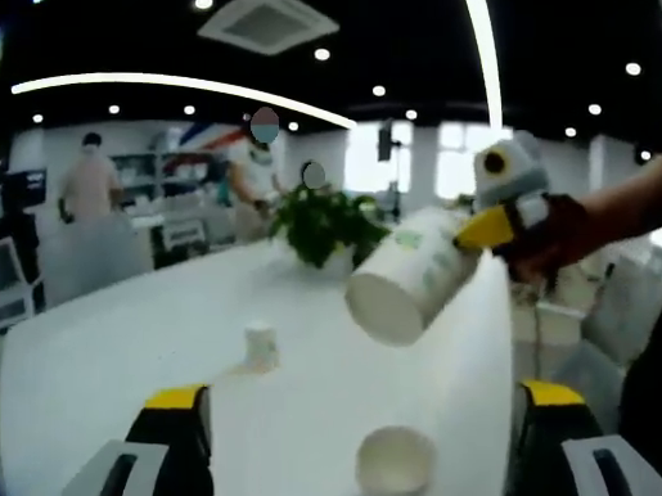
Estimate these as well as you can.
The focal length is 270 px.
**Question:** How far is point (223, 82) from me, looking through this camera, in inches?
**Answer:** 127.4 in

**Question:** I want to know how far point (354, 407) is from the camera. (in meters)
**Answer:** 0.354 m

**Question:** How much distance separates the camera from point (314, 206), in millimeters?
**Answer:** 807 mm

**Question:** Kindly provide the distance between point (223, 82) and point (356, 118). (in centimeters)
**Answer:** 306.9 cm

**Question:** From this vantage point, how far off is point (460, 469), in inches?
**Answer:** 8.8 in

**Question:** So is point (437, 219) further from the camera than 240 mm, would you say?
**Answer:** no

